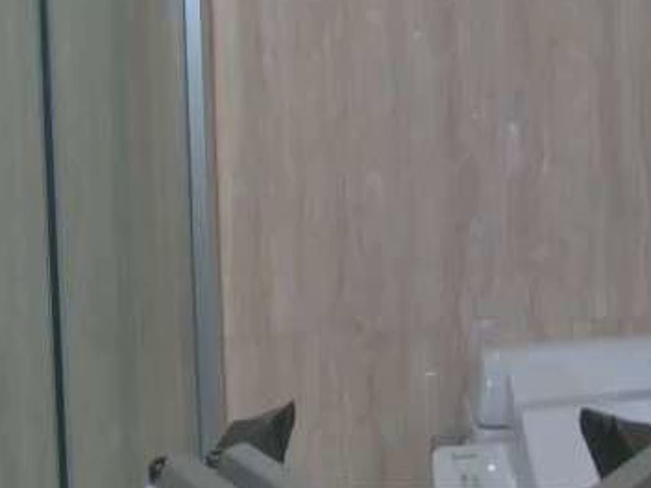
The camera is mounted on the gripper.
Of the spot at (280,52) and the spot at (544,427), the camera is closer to the spot at (544,427).
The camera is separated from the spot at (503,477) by 0.61 m.
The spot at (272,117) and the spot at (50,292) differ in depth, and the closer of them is the spot at (50,292).
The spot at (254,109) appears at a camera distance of 0.93 m.
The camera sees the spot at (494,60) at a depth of 0.90 m.
